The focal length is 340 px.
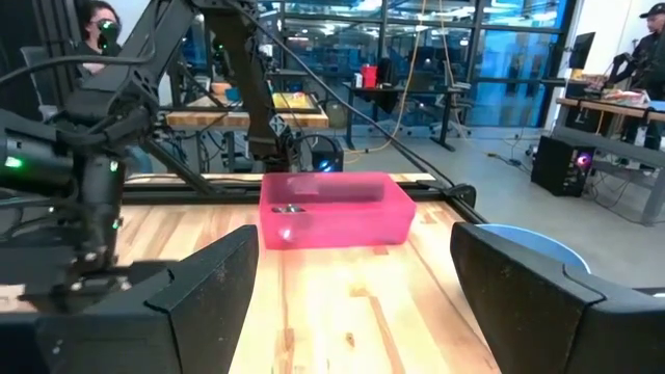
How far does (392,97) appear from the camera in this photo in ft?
12.856

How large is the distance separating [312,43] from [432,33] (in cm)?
154.3

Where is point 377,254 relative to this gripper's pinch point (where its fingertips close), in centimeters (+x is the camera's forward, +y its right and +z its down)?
(42.5, 6.3, 9.2)

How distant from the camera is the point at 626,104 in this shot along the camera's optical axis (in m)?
2.841

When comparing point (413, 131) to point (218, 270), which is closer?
point (218, 270)

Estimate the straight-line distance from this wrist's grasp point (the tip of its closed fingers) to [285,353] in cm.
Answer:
29.5

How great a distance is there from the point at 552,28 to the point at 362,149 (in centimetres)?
306.0

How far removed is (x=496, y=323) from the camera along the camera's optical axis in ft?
0.310

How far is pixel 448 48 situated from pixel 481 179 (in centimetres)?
192.3

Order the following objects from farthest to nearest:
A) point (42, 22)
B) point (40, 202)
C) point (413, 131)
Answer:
point (413, 131) > point (42, 22) > point (40, 202)

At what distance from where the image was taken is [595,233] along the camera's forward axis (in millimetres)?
2414

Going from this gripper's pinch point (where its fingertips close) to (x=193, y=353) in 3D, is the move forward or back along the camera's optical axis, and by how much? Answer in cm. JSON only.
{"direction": "back", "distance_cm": 4.0}

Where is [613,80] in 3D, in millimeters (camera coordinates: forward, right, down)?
(3204, 2707, -992)

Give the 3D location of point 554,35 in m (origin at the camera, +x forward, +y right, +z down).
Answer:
(4.477, 2.988, -1.984)

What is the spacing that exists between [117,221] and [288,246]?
0.825ft

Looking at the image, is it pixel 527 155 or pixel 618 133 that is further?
pixel 527 155

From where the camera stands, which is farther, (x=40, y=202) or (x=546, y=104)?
(x=546, y=104)

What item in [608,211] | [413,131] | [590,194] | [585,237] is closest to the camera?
[585,237]

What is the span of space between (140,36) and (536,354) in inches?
17.88

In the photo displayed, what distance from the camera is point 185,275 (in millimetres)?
71

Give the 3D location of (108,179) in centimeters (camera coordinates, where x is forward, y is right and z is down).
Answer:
(32.8, -21.8, -0.5)

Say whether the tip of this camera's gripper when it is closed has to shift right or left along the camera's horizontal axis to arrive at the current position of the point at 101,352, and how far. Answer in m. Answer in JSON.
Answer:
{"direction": "left", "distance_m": 0.041}

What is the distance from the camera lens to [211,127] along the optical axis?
1.643m

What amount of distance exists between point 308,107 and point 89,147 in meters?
1.561

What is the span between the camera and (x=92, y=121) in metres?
0.330

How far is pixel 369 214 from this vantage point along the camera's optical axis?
53.3cm

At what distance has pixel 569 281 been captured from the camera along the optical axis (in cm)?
7.0
